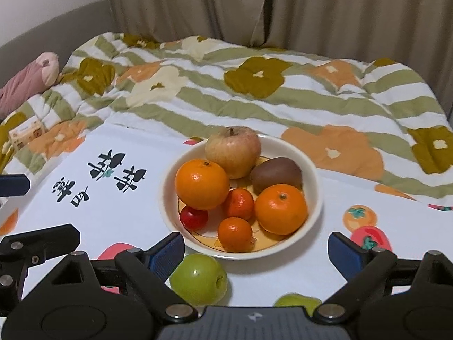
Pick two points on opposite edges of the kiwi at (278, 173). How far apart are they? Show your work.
Actual span ≈ 6.5 cm
Edge pixels: (249, 179), (300, 170)
Apparent span = √((300 − 249)² + (179 − 170)²) = 52 px
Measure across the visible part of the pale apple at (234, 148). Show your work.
Actual span ≈ 6.2 cm
Edge pixels: (217, 134), (254, 165)
Apparent span = √((254 − 217)² + (165 − 134)²) = 48 px
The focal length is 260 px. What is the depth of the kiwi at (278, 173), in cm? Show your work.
Distance from the camera = focal length × actual span ÷ apparent span = 260 × 6.5 ÷ 52 = 32.5 cm
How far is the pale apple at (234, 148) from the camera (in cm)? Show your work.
Distance from the camera = focal length × actual span ÷ apparent span = 260 × 6.2 ÷ 48 = 33.6 cm
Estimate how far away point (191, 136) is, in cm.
75.6
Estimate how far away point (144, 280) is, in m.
0.069
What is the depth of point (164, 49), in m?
1.338
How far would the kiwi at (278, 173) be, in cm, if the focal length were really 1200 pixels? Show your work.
Distance from the camera = focal length × actual span ÷ apparent span = 1200 × 6.5 ÷ 52 = 150.0 cm
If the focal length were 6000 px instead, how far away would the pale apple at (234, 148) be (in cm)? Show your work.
Distance from the camera = focal length × actual span ÷ apparent span = 6000 × 6.2 ÷ 48 = 775.0 cm
